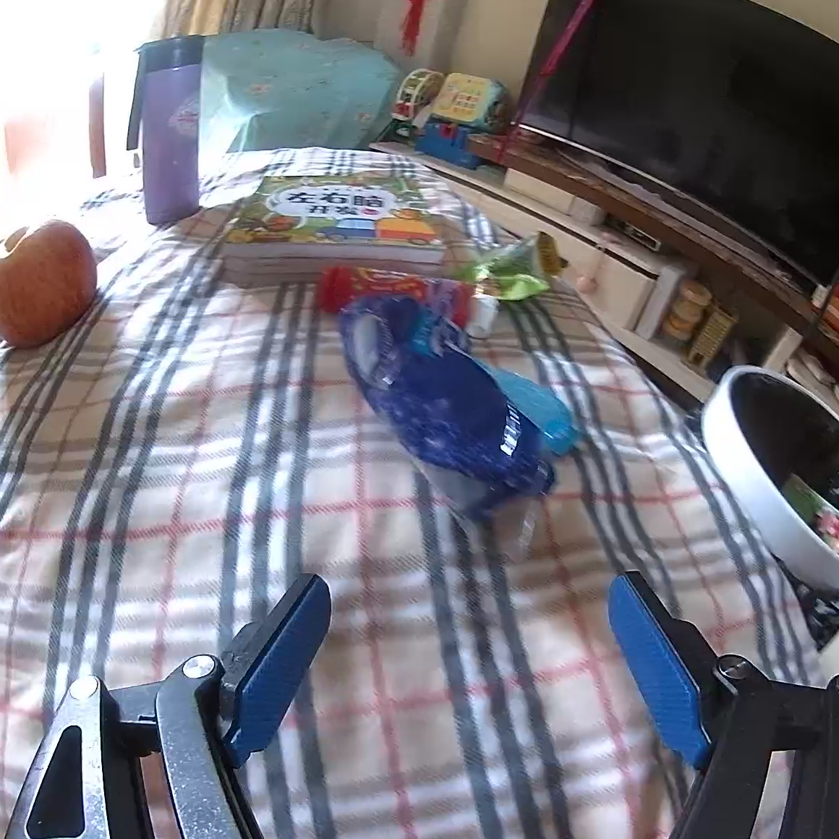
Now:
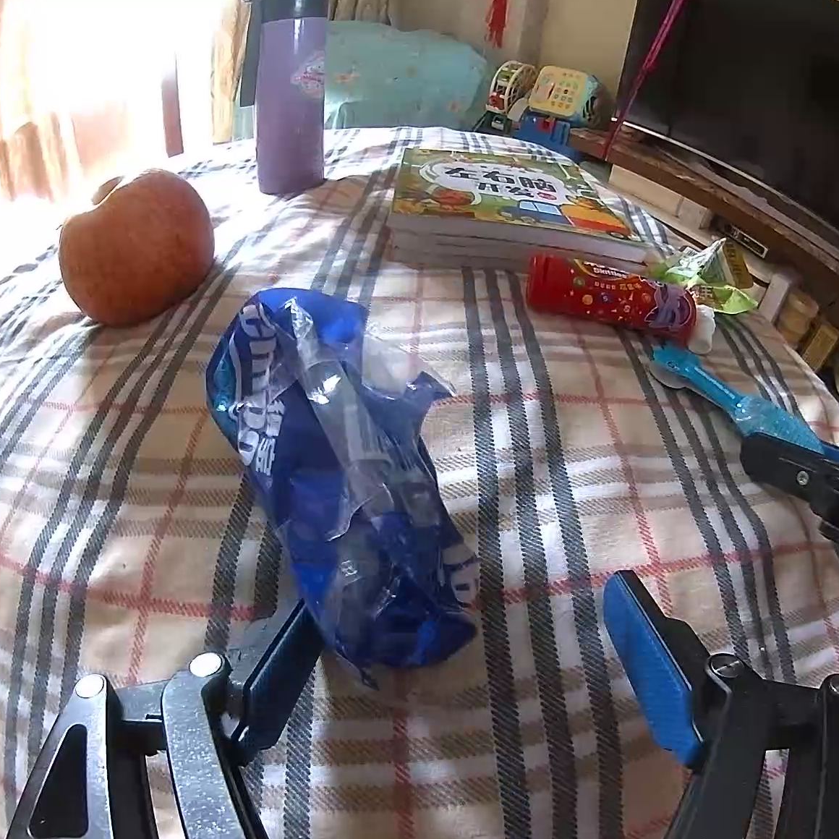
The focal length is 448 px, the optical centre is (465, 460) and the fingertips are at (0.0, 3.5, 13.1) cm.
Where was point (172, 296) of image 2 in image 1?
[63, 322]
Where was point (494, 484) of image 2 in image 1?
[250, 449]
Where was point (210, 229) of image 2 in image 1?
[93, 266]
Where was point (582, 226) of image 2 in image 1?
[387, 237]
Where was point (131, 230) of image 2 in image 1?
[33, 273]
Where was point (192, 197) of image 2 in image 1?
[79, 241]
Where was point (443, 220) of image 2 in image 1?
[264, 246]
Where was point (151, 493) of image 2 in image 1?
[40, 465]
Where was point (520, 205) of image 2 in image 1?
[339, 223]
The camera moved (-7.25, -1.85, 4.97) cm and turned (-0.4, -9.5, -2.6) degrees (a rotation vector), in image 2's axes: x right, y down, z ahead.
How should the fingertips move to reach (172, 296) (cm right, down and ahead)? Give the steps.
In image 1: (63, 322)
Lens distortion: too large to triangulate
Depth ≈ 18.5 cm
Right of the camera ≈ -15.2 cm
Down from the camera ≈ -8.5 cm
From the fingertips = (right, down, depth) - fingertips = (-15.2, -8.5, 18.5) - (0.0, 3.5, 13.1) = (-15.2, -12.0, 5.4) cm
Would the fingertips close on that exact spot? no
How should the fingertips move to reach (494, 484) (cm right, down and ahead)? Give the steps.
In image 1: (250, 449)
Lens distortion: too large to triangulate
Depth ≈ 14.3 cm
Right of the camera = (x - centre x) * depth / focal length = (494 - 465) * 14.3 / 448 = 0.9 cm
Down from the camera = (y - centre y) * depth / focal length = (484 - 460) * 14.3 / 448 = 0.8 cm
From the fingertips = (right, down, depth) - fingertips = (0.9, 0.8, 14.3) - (0.0, 3.5, 13.1) = (0.9, -2.7, 1.2) cm
Would the fingertips close on that exact spot? no
